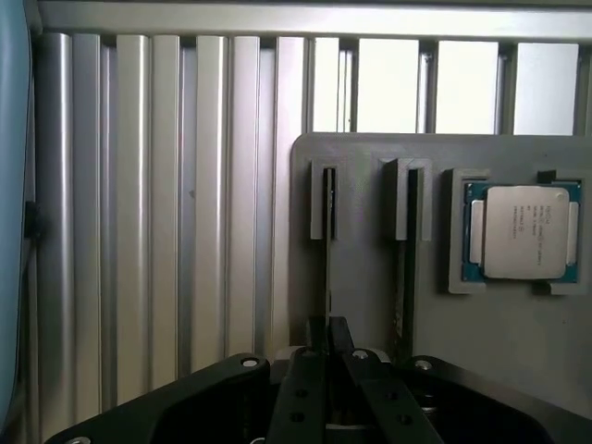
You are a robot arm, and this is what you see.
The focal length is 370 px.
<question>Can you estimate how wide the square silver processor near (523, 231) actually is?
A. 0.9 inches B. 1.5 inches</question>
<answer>B</answer>
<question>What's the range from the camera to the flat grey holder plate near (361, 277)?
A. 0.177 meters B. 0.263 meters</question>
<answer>A</answer>
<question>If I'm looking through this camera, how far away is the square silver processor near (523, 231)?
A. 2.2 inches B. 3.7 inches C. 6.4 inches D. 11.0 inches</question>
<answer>C</answer>
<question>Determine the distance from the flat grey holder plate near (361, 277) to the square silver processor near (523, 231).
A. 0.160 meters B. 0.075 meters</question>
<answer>B</answer>
